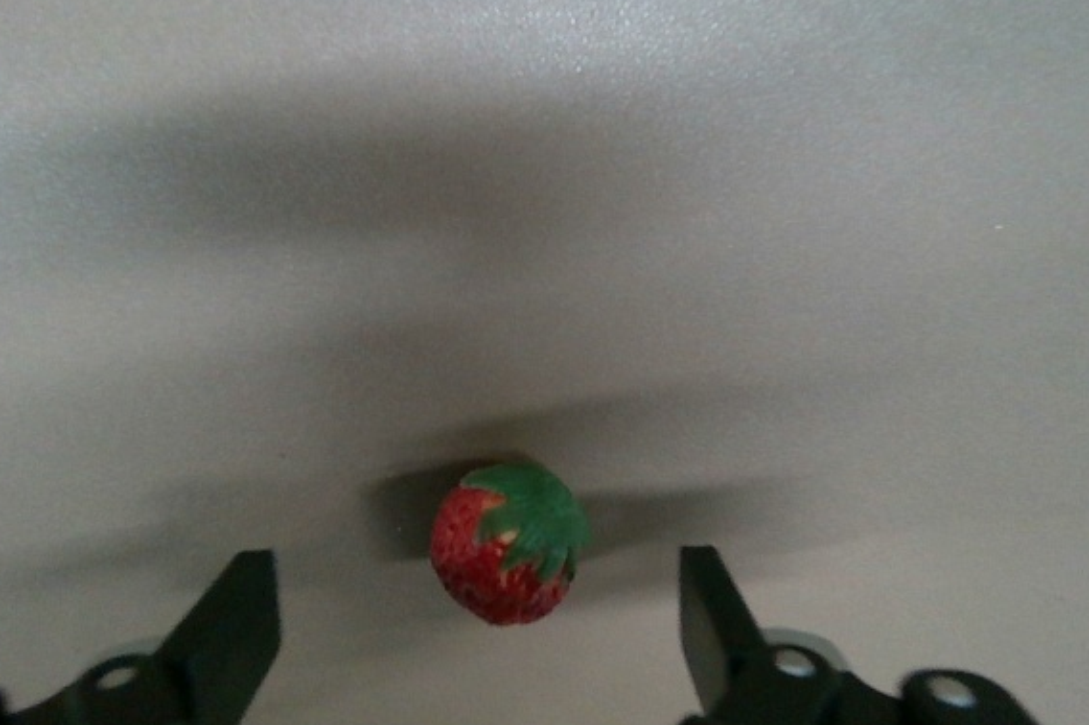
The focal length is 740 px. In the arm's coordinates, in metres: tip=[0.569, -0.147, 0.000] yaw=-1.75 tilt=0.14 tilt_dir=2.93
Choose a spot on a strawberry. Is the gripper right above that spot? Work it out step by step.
Strawberry: pixel (509, 537)
Where the gripper would land: (479, 566)
Gap right in the image ≈ 0.007 m
Gap up in the image ≈ 0.019 m
Image right, in the arm's axes = (cos(yaw), sin(yaw)) = (cos(-1.75), sin(-1.75)) = (-0.178, -0.984)
Image up, in the arm's axes = (-sin(yaw), cos(yaw)) = (0.984, -0.178)
Move = gap right × image right + gap up × image up = 0.007 × (-0.178, -0.984) + 0.019 × (0.984, -0.178) = (0.017, -0.010) m
New position = tip + move = (0.569, -0.147) + (0.017, -0.010) = (0.586, -0.157) m
Length of the move = √(0.017² + (-0.010)²) = 0.01972 m
Lined up (within 0.02 m)? 0.01972 < 0.02, so yes
